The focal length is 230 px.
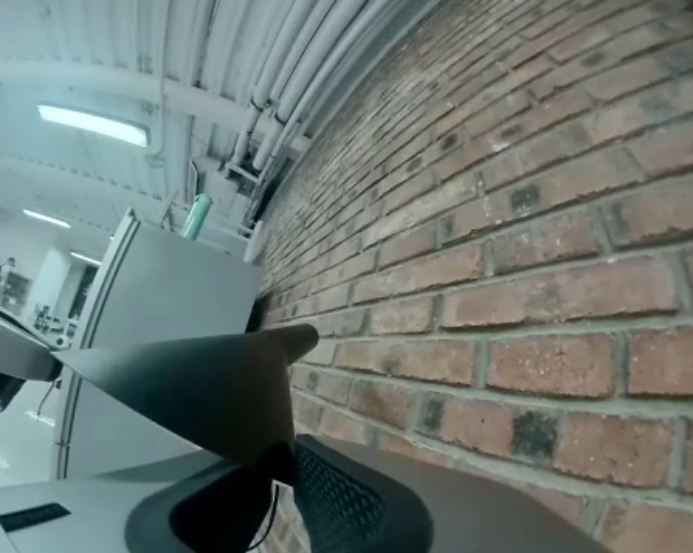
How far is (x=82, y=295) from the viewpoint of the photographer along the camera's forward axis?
3.012 m

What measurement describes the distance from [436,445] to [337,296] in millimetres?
325

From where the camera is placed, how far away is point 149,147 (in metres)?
1.336

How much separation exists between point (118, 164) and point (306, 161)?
2.337 meters

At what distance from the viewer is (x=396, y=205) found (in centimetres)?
44.1

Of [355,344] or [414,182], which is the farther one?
[414,182]

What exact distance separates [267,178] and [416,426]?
73.75 inches

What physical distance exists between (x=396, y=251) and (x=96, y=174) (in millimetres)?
3567

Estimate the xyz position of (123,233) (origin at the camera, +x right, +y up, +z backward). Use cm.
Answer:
(-69.3, 17.6, -54.3)

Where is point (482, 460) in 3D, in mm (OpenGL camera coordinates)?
(129, -150, -159)

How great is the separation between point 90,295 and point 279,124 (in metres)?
1.306

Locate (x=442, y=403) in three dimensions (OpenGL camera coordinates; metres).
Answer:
(0.104, -0.125, -0.219)

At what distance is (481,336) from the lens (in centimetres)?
22.4

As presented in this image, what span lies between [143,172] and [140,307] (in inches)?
97.29

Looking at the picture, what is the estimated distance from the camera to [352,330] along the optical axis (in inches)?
15.35

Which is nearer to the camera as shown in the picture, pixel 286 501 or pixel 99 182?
pixel 286 501

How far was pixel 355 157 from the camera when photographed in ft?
2.324

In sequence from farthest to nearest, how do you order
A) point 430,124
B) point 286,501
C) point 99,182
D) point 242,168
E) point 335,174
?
1. point 99,182
2. point 242,168
3. point 335,174
4. point 430,124
5. point 286,501

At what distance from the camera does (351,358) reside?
360 mm

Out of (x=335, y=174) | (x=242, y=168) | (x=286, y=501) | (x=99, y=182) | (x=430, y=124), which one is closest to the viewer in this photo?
(x=286, y=501)

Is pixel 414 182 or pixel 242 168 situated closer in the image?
pixel 414 182

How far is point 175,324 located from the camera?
0.592 metres

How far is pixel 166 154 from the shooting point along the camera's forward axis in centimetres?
175.0
